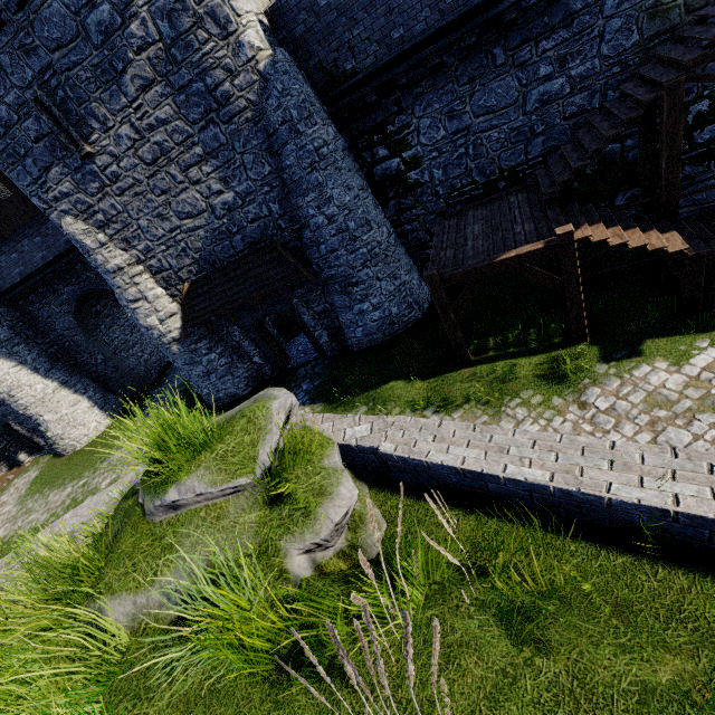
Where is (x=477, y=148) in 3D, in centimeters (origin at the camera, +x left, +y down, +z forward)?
(-386, -672, 1148)

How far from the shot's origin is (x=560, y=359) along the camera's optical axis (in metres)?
9.27

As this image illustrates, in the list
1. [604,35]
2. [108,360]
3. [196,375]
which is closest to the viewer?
[604,35]

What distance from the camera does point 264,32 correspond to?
31.2ft

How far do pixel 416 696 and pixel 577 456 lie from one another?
2.07 meters

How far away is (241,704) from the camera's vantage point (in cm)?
267

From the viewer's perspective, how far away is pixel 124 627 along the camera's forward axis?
3.47 metres

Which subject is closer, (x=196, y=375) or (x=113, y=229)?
(x=113, y=229)

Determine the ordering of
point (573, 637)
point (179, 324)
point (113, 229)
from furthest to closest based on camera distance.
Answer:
point (179, 324) → point (113, 229) → point (573, 637)

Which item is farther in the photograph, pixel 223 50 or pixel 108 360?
pixel 108 360

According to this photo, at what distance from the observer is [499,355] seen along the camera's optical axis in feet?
33.4

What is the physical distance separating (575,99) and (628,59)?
50.7 inches

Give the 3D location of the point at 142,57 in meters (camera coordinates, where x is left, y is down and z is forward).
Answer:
(5.79, -8.07, 9.62)

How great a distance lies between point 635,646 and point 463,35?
12.7 m

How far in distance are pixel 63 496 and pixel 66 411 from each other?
16.4ft

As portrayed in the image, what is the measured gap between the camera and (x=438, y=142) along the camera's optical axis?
11617 millimetres

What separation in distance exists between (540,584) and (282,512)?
7.54 ft

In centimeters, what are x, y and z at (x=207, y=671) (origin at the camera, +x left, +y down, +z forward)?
(124, 259, 295)

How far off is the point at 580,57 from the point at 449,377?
9.23 meters

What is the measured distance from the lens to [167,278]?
45.7ft

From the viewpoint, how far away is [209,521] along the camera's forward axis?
359cm

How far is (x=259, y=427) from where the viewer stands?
3.91 m

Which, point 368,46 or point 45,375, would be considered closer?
point 368,46
